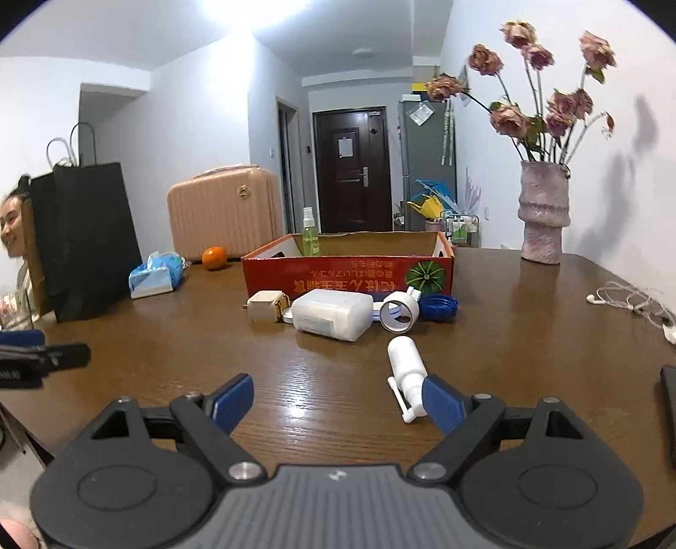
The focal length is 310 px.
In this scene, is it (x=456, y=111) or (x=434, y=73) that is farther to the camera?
(x=434, y=73)

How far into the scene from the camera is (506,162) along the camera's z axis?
1360 mm

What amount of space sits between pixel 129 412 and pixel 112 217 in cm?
72.9

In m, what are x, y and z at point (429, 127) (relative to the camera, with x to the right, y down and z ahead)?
(0.904, -1.790, 2.723)

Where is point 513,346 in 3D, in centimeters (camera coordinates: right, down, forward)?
(19.8, 4.8, 32.0)

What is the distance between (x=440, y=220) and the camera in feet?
7.813

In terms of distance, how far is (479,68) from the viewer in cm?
45.5

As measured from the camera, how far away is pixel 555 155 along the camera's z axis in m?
0.517

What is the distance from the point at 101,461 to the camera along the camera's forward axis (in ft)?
0.153

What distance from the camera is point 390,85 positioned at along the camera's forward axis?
3983 millimetres

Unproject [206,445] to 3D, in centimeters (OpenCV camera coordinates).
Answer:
(-3.1, 3.3, 6.3)

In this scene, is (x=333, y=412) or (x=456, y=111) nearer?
(x=333, y=412)

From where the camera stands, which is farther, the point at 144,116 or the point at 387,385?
the point at 144,116

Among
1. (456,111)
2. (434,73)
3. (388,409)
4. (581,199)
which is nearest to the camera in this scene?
(388,409)

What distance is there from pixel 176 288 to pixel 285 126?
3.914 m

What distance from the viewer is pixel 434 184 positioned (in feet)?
8.675

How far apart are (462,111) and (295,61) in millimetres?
2576

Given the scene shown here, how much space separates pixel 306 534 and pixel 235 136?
3.277 meters

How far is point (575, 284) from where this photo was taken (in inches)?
19.26

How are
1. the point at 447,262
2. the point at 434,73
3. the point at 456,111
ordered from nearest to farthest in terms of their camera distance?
the point at 447,262
the point at 456,111
the point at 434,73

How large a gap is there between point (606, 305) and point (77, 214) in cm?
100.5

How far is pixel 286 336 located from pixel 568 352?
13.54 inches

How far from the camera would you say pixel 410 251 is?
64.6 cm
